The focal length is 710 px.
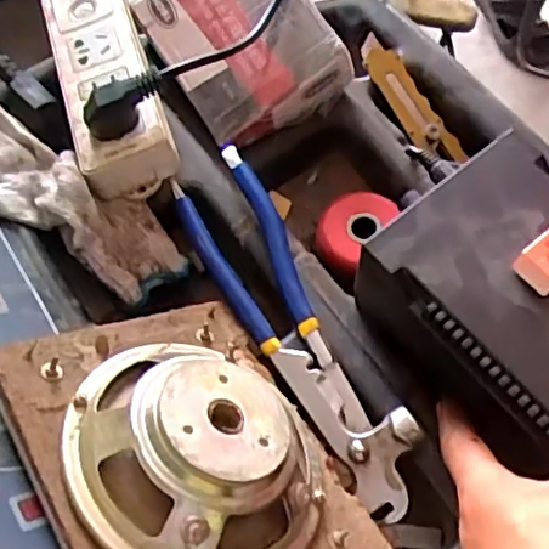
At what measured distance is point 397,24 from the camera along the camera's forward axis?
0.552 metres

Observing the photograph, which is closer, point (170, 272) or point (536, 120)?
point (170, 272)

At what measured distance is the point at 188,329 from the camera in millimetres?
390

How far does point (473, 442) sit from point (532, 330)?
6.0cm

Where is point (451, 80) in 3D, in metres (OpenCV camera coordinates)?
(0.134, -0.147, 0.533)

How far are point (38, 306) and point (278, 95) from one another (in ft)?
0.685

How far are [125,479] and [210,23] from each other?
0.318m

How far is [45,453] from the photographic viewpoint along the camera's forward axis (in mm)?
304

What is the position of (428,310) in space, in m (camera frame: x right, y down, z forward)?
(0.076, 0.017, 0.351)

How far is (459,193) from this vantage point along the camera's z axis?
0.375 meters

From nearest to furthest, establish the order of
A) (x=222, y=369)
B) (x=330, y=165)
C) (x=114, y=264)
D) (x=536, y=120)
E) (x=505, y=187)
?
(x=222, y=369)
(x=505, y=187)
(x=114, y=264)
(x=330, y=165)
(x=536, y=120)

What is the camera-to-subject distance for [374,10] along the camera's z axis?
0.564 metres

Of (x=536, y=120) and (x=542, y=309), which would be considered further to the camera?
(x=536, y=120)

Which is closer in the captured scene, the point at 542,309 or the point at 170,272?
the point at 542,309

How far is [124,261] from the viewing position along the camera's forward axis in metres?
0.423

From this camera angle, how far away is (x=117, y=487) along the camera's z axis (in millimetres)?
299

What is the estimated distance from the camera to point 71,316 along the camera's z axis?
15.38 inches

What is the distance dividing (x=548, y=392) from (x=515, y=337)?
0.095 ft

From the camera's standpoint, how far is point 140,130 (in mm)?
426

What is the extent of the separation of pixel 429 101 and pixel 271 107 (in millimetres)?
138

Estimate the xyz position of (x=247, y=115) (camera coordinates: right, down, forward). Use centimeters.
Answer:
(-1.8, -10.7, 47.3)

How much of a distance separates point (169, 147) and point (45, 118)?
0.375 ft

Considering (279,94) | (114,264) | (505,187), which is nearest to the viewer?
(505,187)
